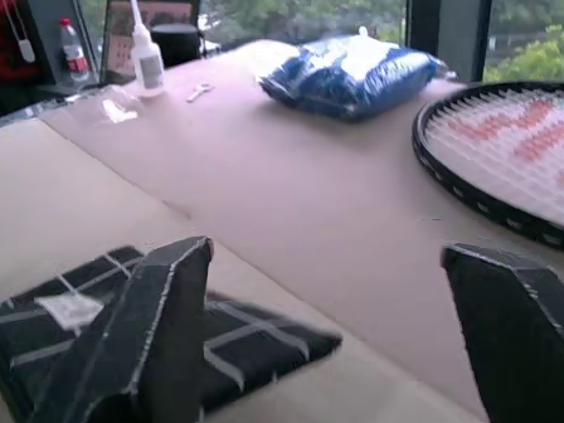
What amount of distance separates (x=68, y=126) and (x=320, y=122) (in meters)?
0.324

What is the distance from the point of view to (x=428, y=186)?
15.94 inches

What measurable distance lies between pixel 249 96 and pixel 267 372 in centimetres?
48.3

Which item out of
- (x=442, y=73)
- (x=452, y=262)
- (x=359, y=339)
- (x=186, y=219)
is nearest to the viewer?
(x=452, y=262)

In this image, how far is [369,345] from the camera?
267mm

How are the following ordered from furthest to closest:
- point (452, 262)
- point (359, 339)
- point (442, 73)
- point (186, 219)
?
point (442, 73)
point (186, 219)
point (359, 339)
point (452, 262)

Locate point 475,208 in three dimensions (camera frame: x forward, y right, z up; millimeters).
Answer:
(365, 144, 2)

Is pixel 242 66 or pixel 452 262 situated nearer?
pixel 452 262

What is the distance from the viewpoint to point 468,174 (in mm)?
390

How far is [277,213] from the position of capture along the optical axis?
400mm

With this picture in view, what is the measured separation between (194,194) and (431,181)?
0.204m

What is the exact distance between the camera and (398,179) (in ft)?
1.377

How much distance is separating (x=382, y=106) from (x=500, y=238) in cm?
21.7

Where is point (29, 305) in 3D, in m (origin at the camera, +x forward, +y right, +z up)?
(0.240, -0.122, -0.045)

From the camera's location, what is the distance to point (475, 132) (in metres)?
0.445

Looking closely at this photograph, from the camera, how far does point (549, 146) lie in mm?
408

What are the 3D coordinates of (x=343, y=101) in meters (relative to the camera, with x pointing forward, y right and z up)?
(0.493, 0.061, 0.110)

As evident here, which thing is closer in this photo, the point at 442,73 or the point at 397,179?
the point at 397,179

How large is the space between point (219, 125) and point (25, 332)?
0.376 metres

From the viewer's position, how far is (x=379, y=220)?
0.373 meters

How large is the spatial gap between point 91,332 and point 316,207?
13.29 inches

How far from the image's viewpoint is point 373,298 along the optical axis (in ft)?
0.981
